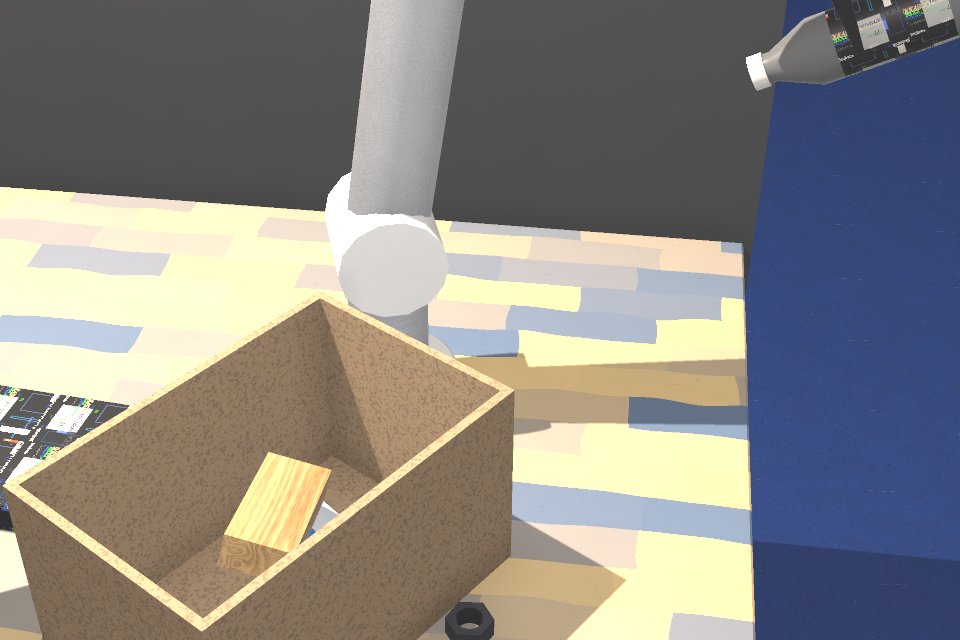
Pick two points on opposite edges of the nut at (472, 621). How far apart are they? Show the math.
Real size ~ 3.6 cm
Endpoints: (445, 621), (493, 621)
Apparent size = 493 - 445 = 48 px
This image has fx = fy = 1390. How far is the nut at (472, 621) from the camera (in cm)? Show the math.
Distance from the camera = focal length * real size / apparent size = 1390 * 3.6 / 48 = 104.2 cm
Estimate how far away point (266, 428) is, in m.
1.117
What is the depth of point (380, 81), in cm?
107.1
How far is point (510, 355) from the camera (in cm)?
132.8
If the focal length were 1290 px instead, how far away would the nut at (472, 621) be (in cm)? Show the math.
Distance from the camera = focal length * real size / apparent size = 1290 * 3.6 / 48 = 96.8 cm
